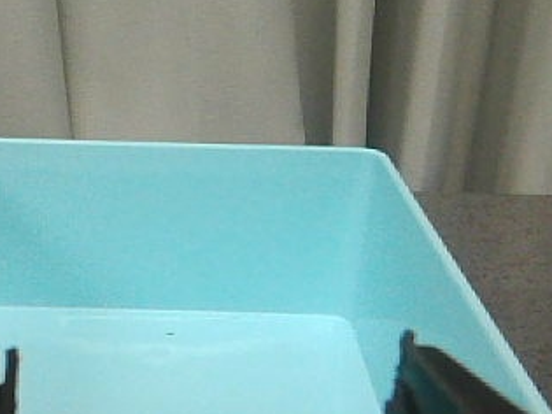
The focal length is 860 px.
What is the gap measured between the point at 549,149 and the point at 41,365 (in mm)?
458

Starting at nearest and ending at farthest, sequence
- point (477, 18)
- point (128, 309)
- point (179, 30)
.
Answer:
point (128, 309)
point (179, 30)
point (477, 18)

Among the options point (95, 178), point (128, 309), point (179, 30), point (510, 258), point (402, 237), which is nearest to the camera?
point (402, 237)

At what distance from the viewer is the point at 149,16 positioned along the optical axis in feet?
2.118

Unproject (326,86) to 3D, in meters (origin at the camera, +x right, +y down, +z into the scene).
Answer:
(0.040, -0.096, 0.694)

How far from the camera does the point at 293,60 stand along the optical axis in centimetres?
67.2

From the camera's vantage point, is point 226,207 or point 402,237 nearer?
point 402,237

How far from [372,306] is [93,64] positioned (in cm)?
33.0

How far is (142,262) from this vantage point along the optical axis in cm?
48.0

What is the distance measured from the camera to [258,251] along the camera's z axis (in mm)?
481

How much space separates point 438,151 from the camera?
72.5 centimetres

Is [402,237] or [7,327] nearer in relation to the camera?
[402,237]

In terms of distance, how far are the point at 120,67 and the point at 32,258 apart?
0.232m

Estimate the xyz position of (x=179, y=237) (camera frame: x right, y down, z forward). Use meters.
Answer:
(-0.054, 0.017, 0.475)

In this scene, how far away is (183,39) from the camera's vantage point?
2.140ft

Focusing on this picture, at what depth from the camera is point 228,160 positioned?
46.0 cm

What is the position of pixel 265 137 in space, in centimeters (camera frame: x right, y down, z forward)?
(-0.9, -5.5, 68.7)

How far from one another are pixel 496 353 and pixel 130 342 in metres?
0.230

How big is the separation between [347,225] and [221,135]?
231 mm

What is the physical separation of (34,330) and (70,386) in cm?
5.9

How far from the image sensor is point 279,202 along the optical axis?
470mm

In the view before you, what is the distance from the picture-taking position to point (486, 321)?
11.82 inches

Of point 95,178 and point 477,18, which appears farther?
point 477,18
